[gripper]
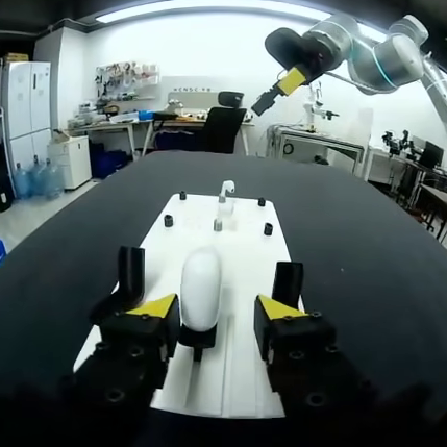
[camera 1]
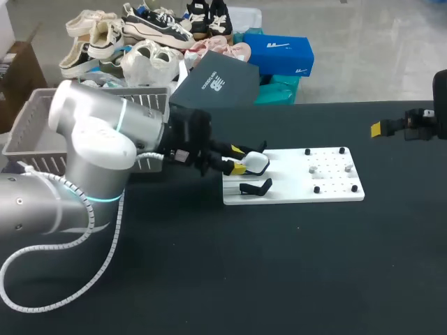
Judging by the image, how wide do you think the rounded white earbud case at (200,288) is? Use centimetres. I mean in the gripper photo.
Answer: 2.3
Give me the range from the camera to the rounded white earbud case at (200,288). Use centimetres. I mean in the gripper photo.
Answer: 11.3
